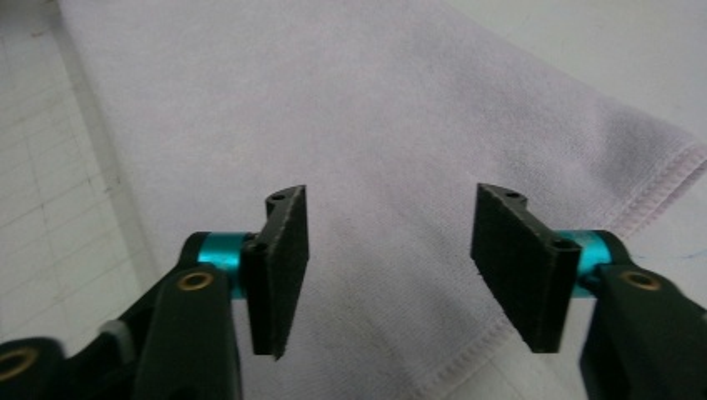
If you measured straight from the spot at pixel (60, 185) to the spot at pixel (300, 179) with a ruler, what would you get?
Answer: Around 12.3 cm
camera to the spot at pixel (65, 304) distance pls
Answer: Around 14.2 cm
What distance separates the spot at pixel (300, 179) from the camera?
Answer: Around 16.0 cm
How far are the spot at pixel (647, 225) and the spot at pixel (65, 304) from each other?
Answer: Around 22.4 cm
closest to cam between the spot at pixel (647, 225) and the spot at pixel (60, 185)?
Answer: The spot at pixel (647, 225)
